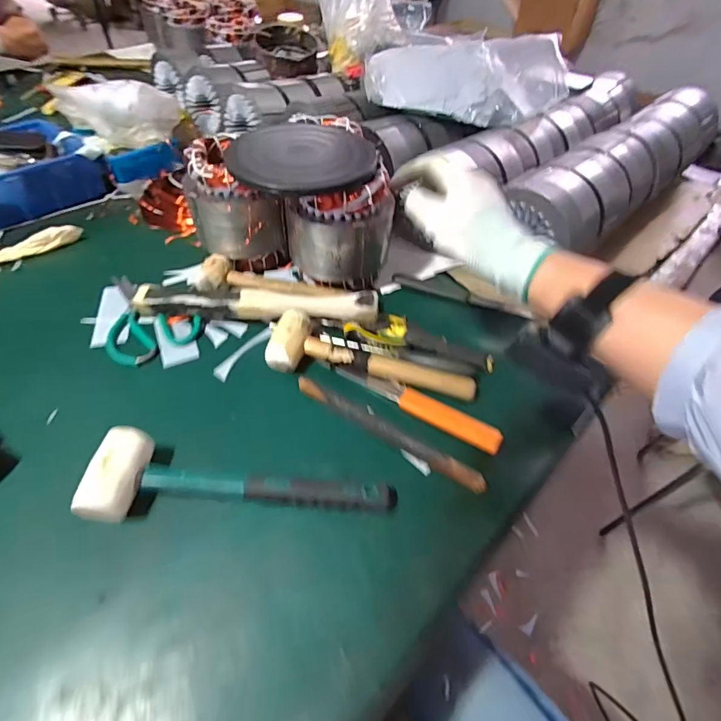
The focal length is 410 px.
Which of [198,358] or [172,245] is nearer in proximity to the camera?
[198,358]

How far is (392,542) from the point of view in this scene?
0.393 m

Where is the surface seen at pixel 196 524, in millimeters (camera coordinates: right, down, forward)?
(-158, 158, 399)

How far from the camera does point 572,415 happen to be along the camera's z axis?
483 millimetres

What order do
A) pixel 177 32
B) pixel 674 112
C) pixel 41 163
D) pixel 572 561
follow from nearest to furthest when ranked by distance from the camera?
1. pixel 41 163
2. pixel 674 112
3. pixel 572 561
4. pixel 177 32

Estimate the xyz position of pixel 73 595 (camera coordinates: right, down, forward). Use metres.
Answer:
(-0.249, 0.204, 0.359)

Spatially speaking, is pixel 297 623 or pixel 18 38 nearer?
pixel 297 623

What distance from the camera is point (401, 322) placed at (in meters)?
0.563

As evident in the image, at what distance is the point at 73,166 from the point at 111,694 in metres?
0.792

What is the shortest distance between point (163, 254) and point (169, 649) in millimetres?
596

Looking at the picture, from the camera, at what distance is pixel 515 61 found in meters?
0.804

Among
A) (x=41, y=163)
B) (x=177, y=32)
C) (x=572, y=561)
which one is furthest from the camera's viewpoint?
(x=177, y=32)

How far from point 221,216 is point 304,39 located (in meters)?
0.720

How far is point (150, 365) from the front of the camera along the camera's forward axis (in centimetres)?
52.9

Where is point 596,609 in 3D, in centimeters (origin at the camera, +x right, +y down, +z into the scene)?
(59.8, 63.0, 105.0)

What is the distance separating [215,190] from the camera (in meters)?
0.568

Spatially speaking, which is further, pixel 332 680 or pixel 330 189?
pixel 330 189

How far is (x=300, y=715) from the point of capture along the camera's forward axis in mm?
310

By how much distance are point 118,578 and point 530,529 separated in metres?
1.105

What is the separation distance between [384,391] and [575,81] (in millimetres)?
885

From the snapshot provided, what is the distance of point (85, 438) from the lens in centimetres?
45.8

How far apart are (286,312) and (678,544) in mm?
1063

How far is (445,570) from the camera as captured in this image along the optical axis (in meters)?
0.377
